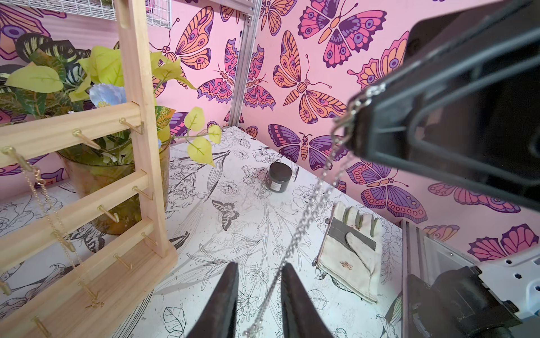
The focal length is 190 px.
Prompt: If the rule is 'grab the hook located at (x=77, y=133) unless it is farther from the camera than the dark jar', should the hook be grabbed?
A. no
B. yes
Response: B. yes

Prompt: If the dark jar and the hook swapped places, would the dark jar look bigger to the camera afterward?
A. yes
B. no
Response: A. yes

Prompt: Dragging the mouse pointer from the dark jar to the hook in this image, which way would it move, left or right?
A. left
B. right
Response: A. left

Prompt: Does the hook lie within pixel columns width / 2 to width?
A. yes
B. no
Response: B. no

